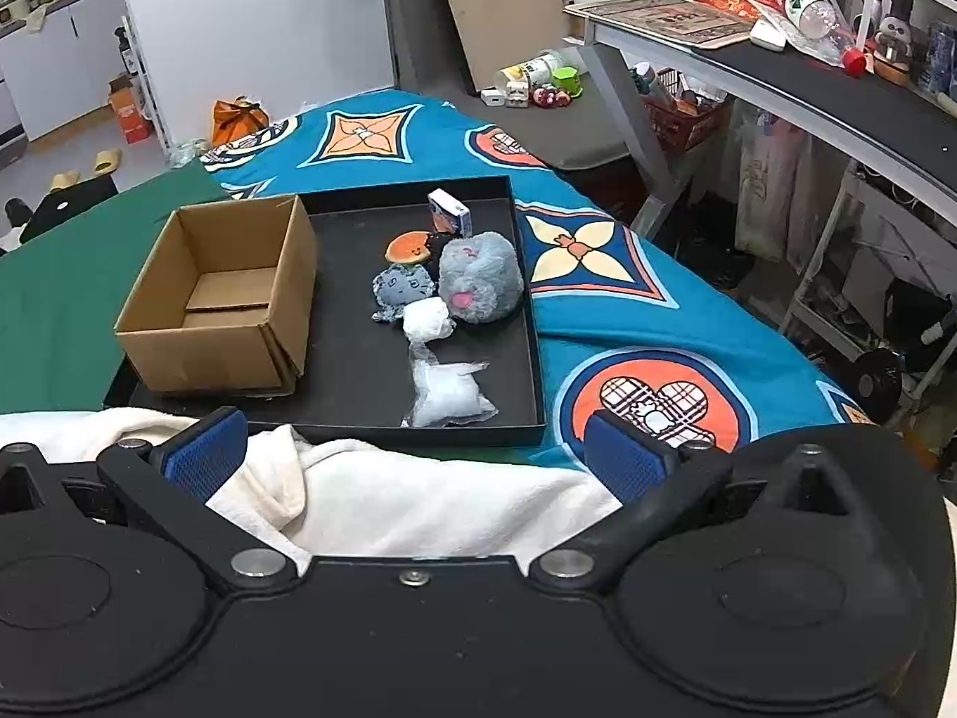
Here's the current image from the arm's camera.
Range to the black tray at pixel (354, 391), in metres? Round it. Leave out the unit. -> 0.45
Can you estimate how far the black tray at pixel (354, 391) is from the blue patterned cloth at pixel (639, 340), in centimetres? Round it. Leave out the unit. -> 26
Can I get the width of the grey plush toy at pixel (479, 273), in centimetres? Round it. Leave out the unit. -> 8
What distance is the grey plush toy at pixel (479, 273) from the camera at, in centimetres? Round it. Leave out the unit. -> 46
